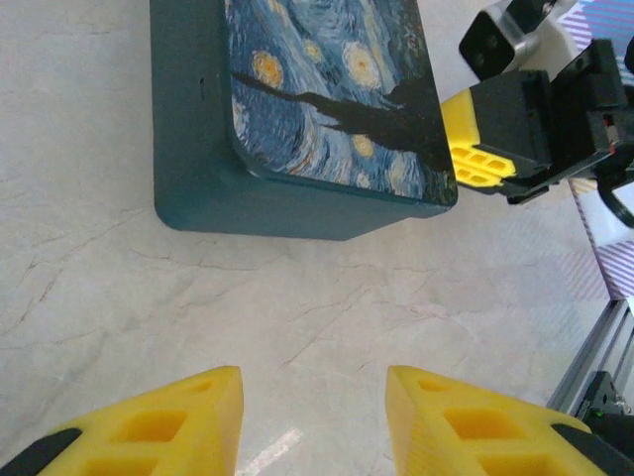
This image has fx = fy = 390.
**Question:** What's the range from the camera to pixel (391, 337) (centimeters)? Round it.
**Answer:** Approximately 25 cm

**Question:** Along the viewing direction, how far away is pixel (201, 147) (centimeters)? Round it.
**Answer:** Approximately 13 cm

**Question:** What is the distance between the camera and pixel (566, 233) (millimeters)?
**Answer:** Approximately 507 mm

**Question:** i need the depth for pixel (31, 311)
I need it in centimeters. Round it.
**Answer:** Approximately 14 cm

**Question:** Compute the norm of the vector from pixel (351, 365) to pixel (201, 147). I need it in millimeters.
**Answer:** Approximately 151 mm

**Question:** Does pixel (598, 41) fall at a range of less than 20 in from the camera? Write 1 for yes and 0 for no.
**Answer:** 1

